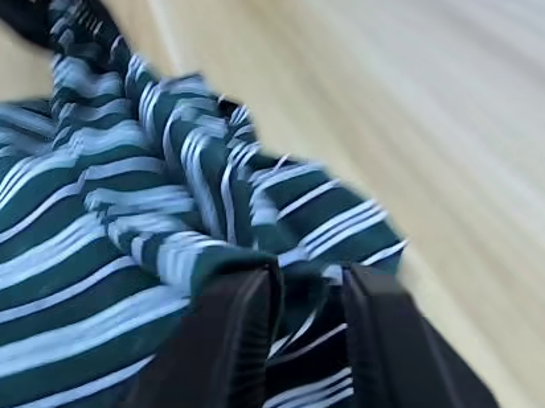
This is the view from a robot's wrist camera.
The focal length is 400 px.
point (39, 341) distance from lens - 14 cm
point (418, 324) distance to camera - 7 cm
point (246, 178) distance from viewpoint - 18 cm
line length point (246, 178) to point (98, 314) - 8 cm
point (454, 226) distance from lens - 19 cm
